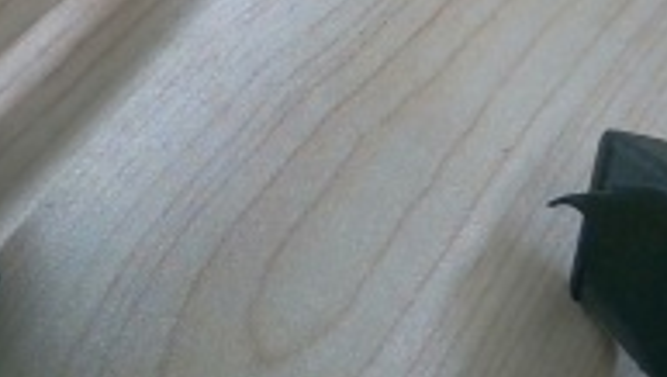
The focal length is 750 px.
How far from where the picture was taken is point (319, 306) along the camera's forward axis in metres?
0.101

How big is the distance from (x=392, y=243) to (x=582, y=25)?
5.0 centimetres

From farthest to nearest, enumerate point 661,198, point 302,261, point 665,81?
point 665,81 → point 302,261 → point 661,198

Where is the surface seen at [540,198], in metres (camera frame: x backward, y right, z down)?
(-0.112, 0.029, 0.001)

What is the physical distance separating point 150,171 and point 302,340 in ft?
0.105

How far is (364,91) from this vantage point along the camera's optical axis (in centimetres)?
11.5

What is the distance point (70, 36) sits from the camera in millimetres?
113

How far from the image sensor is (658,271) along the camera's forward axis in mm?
83

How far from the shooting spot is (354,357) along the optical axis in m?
0.099

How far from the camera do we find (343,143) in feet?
0.365

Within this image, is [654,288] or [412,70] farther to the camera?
[412,70]

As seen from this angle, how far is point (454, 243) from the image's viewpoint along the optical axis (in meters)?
0.107

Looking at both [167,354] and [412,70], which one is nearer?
[167,354]

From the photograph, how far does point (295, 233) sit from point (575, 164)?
43 millimetres

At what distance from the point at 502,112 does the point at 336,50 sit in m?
0.027

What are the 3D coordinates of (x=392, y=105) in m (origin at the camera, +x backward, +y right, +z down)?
(-0.115, 0.008, -0.012)

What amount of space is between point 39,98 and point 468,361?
7.1 cm

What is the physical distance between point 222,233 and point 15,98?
3.8 cm

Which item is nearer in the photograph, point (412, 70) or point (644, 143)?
point (644, 143)

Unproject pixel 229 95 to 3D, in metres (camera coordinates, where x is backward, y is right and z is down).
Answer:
(-0.112, -0.016, -0.014)

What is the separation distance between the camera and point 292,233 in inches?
4.11

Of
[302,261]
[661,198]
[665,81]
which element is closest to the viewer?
[661,198]

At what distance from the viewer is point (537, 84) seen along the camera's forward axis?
0.120m
